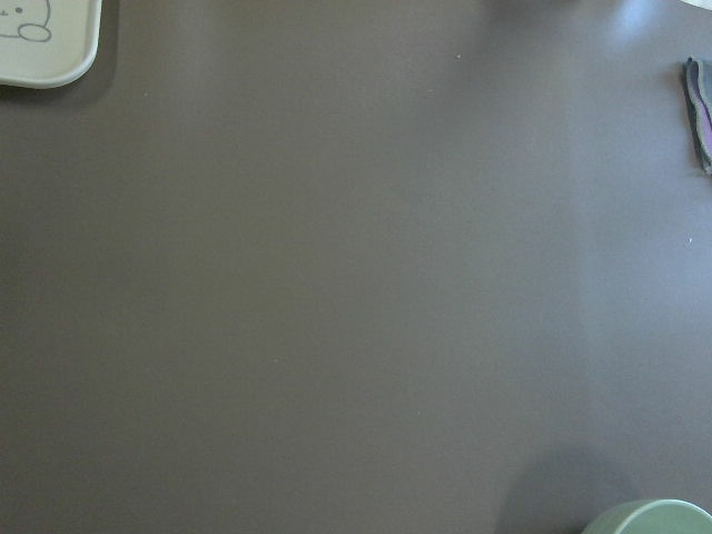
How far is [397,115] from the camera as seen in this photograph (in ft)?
1.288

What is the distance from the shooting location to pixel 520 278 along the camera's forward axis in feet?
1.307

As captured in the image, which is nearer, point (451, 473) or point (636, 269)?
point (451, 473)

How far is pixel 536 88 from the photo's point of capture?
44.1 cm

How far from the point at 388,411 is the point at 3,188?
27.1 centimetres

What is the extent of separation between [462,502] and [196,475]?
0.175 metres

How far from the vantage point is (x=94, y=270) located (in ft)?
1.003

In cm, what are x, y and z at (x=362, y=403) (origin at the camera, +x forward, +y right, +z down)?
(34.0, 0.4, 8.8)

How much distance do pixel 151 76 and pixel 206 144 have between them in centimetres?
5.6

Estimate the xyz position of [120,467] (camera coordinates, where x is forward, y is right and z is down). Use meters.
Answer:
(0.290, -0.132, 0.111)

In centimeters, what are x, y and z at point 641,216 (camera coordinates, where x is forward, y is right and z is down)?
(45.0, 24.8, -4.7)

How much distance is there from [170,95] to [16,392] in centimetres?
20.2

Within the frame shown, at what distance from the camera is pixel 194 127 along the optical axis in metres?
0.341

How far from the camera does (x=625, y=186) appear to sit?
451mm

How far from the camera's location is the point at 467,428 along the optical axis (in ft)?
1.182

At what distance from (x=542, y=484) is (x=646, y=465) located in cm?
9.8

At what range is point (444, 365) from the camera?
1.195ft

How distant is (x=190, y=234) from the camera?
12.90 inches

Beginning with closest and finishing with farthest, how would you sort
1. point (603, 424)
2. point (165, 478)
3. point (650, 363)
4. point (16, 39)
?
point (165, 478) → point (16, 39) → point (603, 424) → point (650, 363)

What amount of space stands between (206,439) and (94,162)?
182 mm

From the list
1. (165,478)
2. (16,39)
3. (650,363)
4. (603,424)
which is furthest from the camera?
(650,363)

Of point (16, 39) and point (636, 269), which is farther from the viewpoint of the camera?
point (636, 269)

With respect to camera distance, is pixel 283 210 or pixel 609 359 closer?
pixel 283 210
